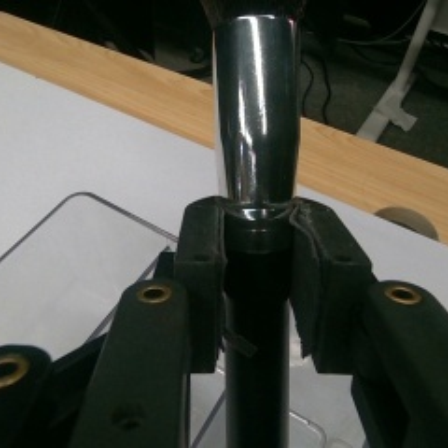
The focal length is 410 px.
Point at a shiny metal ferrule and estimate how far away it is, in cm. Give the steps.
Position in the image: (254, 42)
Opposite edges: (214, 118), (298, 116)
Size in pixels = √((298 − 214)² + (118 − 116)²) = 84 px
True size ≈ 2.0 cm
Distance = focal length × true size / size in pixels = 410 × 2.0 / 84 = 9.8 cm
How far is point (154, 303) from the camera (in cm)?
7.1
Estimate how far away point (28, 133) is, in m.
0.332
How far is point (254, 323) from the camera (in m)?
0.097
